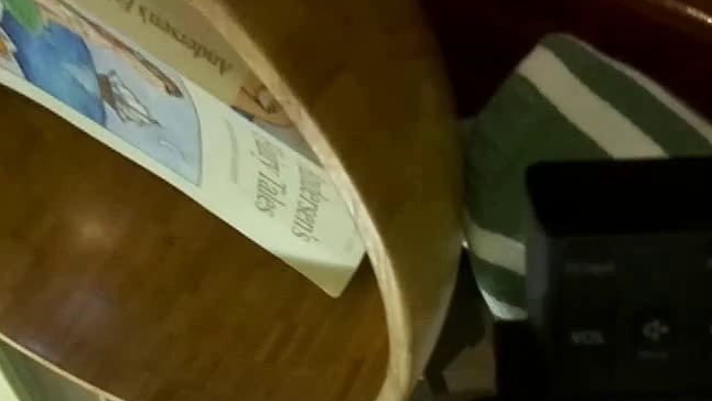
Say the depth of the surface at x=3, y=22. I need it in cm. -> 31.8 cm
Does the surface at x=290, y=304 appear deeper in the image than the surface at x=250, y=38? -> yes
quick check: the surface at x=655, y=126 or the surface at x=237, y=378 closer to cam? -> the surface at x=655, y=126
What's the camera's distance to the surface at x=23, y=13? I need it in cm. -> 30.5 cm
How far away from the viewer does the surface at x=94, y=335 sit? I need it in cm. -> 37.2 cm
